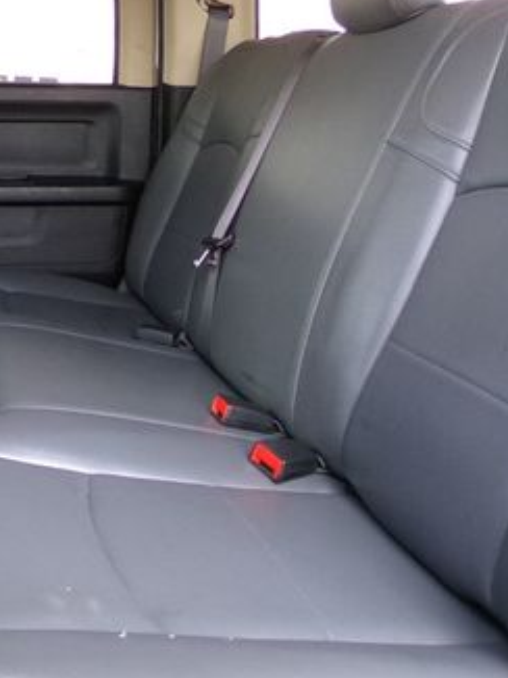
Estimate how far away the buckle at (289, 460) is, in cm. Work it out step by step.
Opposite edges: (248, 460), (321, 461)
Physical span ≈ 7.5 cm
Span in the image = √((321 - 248)² + (461 - 460)²) = 73 px
Focal length ≈ 920 px
Distance from the camera = focal length × physical span / span in the image = 920 × 7.5 / 73 = 94.5 cm
